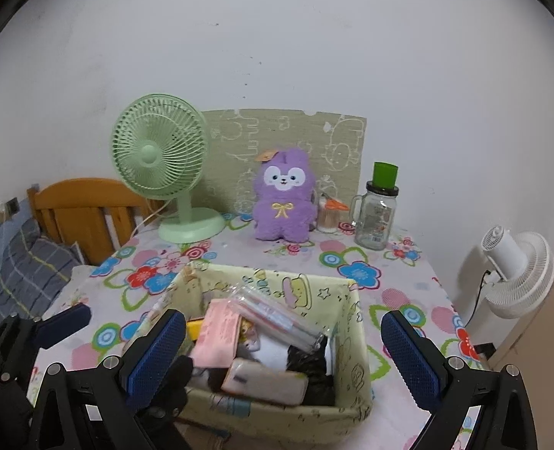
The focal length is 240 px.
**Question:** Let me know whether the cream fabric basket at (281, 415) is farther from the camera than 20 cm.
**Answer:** No

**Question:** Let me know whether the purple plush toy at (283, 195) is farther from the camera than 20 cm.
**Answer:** Yes

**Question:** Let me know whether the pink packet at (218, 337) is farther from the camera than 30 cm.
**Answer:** No

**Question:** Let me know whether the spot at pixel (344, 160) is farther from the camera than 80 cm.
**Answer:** No

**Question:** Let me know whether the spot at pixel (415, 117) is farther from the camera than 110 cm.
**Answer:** No

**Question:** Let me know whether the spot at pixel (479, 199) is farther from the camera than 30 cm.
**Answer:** Yes

